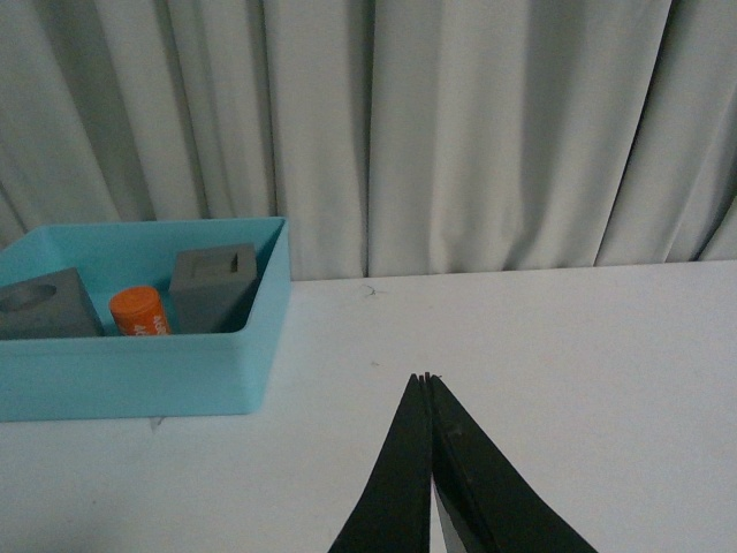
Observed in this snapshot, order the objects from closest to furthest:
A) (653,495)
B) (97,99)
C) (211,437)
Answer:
(653,495) → (211,437) → (97,99)

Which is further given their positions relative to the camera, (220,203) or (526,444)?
(220,203)

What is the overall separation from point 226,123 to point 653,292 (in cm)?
56.8

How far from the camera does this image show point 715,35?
18.23 inches

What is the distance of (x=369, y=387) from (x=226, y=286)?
182 mm

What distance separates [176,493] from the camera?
1.210 feet

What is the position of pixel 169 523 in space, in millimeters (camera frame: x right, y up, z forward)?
(-152, -185, 348)

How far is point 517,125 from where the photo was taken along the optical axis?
0.541 metres

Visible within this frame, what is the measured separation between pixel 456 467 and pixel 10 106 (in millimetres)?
624

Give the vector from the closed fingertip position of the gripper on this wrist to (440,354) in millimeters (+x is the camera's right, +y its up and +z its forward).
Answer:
(71, -57, 405)

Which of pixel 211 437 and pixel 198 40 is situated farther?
pixel 198 40

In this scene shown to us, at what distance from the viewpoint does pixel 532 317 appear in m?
0.557

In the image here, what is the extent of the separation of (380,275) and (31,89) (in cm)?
45.6

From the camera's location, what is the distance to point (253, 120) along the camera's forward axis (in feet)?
1.677

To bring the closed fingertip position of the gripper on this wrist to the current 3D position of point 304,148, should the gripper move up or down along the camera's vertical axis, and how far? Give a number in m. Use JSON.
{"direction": "up", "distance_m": 0.178}

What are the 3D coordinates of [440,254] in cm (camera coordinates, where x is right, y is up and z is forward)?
(9.9, 3.9, 63.6)

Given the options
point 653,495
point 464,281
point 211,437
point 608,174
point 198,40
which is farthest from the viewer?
point 464,281

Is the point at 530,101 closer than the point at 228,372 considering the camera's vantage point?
No

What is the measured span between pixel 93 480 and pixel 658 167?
675 mm

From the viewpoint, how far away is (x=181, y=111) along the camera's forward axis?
513mm

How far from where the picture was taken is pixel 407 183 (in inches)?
22.07

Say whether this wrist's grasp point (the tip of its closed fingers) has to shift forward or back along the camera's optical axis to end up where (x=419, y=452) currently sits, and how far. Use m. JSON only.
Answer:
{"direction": "back", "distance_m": 0.026}

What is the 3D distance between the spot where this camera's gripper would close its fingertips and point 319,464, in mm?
322

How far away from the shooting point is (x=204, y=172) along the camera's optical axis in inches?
21.36

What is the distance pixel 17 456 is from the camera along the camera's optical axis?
1.317 ft

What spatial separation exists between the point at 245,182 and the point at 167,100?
0.389 feet

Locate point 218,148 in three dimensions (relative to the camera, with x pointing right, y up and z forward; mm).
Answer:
(-172, 153, 521)
